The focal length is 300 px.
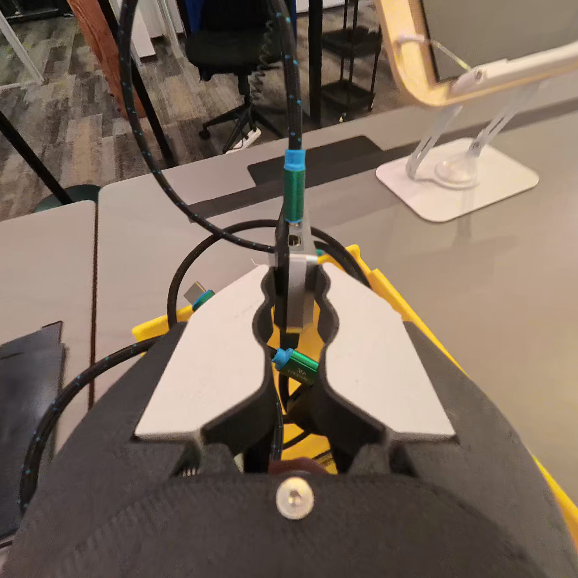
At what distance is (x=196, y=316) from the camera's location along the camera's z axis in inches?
3.75

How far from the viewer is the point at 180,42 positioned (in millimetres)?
3566

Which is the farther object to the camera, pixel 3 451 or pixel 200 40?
pixel 200 40

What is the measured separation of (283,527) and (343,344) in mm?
47

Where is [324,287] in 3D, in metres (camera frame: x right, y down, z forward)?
(0.013, 0.000, 0.113)

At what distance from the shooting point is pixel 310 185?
0.520m

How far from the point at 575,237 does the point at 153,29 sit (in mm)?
4417

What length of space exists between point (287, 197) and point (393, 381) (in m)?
0.087

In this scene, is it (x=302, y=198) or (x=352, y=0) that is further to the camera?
(x=352, y=0)

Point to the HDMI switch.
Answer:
[297,283]

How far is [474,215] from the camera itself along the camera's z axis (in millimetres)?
443

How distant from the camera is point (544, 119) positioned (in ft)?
1.943

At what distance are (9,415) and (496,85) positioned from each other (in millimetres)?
653

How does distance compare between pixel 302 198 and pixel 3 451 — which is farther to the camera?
pixel 3 451

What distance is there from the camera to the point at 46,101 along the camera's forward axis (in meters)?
2.712

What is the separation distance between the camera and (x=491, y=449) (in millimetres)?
58

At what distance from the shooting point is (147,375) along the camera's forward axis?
76mm

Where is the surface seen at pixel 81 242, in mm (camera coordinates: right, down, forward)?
(-333, -75, 488)
